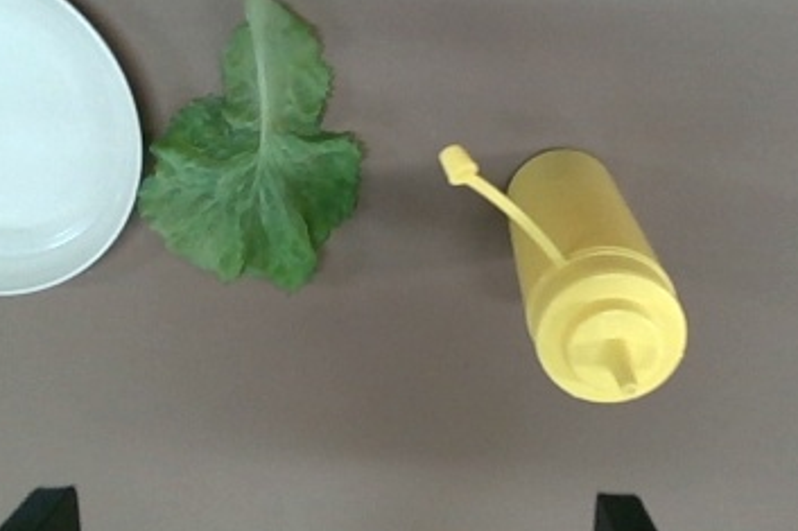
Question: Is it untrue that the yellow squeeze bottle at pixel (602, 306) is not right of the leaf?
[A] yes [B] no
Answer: [A]

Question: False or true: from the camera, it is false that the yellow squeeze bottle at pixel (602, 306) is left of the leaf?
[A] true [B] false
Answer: [A]

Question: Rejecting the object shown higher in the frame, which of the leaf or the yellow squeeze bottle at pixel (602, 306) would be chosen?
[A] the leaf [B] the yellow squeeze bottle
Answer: [B]

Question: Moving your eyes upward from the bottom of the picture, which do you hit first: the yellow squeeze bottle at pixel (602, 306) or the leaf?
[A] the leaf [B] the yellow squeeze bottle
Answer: [B]

